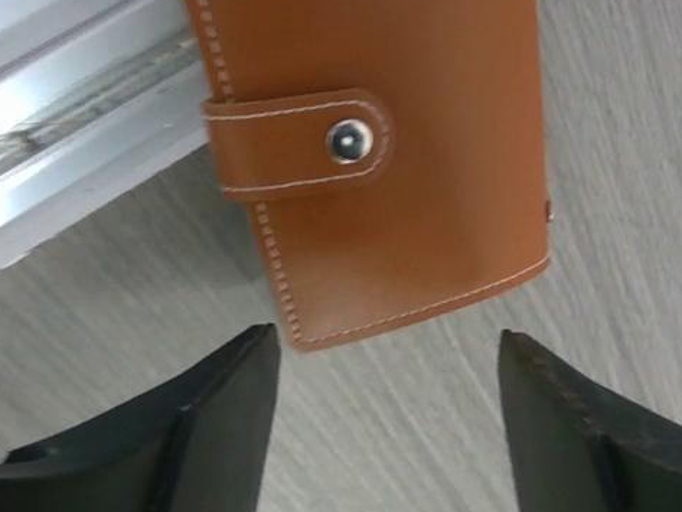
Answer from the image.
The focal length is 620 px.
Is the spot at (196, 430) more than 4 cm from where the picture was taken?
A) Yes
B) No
A) Yes

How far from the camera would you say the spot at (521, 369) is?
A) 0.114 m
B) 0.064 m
A) 0.114 m

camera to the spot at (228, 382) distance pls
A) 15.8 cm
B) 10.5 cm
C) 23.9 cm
B) 10.5 cm

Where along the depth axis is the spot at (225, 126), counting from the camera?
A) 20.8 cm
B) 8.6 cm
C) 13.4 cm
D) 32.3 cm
C) 13.4 cm

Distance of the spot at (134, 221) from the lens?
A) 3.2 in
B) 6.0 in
B) 6.0 in

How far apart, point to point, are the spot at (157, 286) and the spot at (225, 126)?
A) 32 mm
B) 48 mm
B) 48 mm

